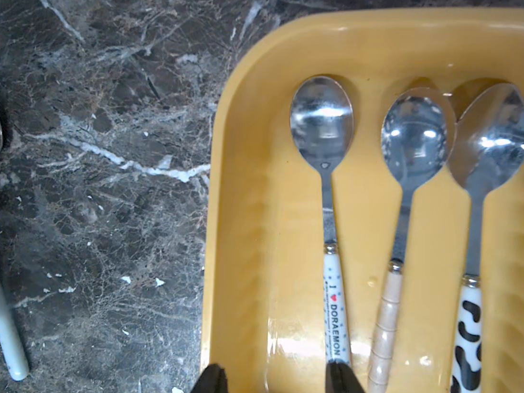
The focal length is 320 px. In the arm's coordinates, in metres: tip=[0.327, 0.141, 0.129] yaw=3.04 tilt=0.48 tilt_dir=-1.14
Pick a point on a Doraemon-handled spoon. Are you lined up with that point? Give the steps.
Doraemon-handled spoon: pixel (335, 310)
Going straight down, the gripper lands at: (320, 266)
Error right in the picture ≈ 0.010 m
Error up in the picture ≈ -0.022 m
Picture right, in the arm's axes = (cos(yaw), sin(yaw)) = (cos(3.04), sin(3.04)) = (-0.995, 0.101)
Picture up, in the arm's axes = (-sin(yaw), cos(yaw)) = (-0.101, -0.995)
Move = error right × picture right + error up × picture up = 0.010 × (-0.995, 0.101) + (-0.022) × (-0.101, -0.995) = (-0.008, 0.023) m
Goal = tip + move = (0.327, 0.141) + (-0.008, 0.023) = (0.319, 0.164) m
Distance to move = √((-0.008)² + 0.023²) = 0.024 m
Lined up (within 0.02 m)? 0.024 ≥ 0.02, so no
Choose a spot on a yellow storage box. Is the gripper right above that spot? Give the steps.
Yellow storage box: pixel (230, 195)
Going straight down, the gripper lands at: (320, 266)
Error right in the picture ≈ -0.040 m
Error up in the picture ≈ 0.044 m
Picture right, in the arm's axes = (cos(yaw), sin(yaw)) = (cos(3.04), sin(3.04)) = (-0.995, 0.101)
Picture up, in the arm's axes = (-sin(yaw), cos(yaw)) = (-0.101, -0.995)
Move = error right × picture right + error up × picture up = -0.040 × (-0.995, 0.101) + 0.044 × (-0.101, -0.995) = (0.035, -0.048) m
Goal = tip + move = (0.327, 0.141) + (0.035, -0.048) = (0.362, 0.093) m
Distance to move = √(0.035² + (-0.048)²) = 0.059 m
Lined up (within 0.02 m)? 0.059 ≥ 0.02, so no
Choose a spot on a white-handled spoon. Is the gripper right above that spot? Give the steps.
White-handled spoon: pixel (10, 343)
Going straight down, the gripper lands at: (320, 266)
Error right in the picture ≈ -0.265 m
Error up in the picture ≈ -0.083 m
Picture right, in the arm's axes = (cos(yaw), sin(yaw)) = (cos(3.04), sin(3.04)) = (-0.995, 0.101)
Picture up, in the arm's axes = (-sin(yaw), cos(yaw)) = (-0.101, -0.995)
Move = error right × picture right + error up × picture up = -0.265 × (-0.995, 0.101) + (-0.083) × (-0.101, -0.995) = (0.272, 0.056) m
Goal = tip + move = (0.327, 0.141) + (0.272, 0.056) = (0.599, 0.197) m
Distance to move = √(0.272² + 0.056²) = 0.278 m
Lined up (within 0.02 m)? 0.278 ≥ 0.02, so no
